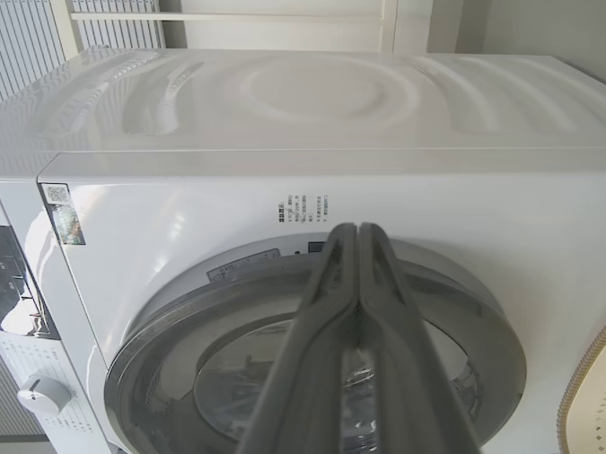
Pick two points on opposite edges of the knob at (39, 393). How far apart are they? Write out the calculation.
Real size ≈ 5.6 cm
Endpoints: (22, 385), (63, 406)
Size in the image = √((63 - 22)² + (406 - 385)²) = 46 px
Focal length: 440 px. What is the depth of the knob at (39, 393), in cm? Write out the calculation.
Distance from the camera = focal length × real size / size in the image = 440 × 5.6 / 46 = 53.6 cm
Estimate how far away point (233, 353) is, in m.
0.49
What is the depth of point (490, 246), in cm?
45.4
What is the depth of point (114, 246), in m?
0.43
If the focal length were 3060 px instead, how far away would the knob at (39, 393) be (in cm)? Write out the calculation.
Distance from the camera = focal length × real size / size in the image = 3060 × 5.6 / 46 = 372.5 cm
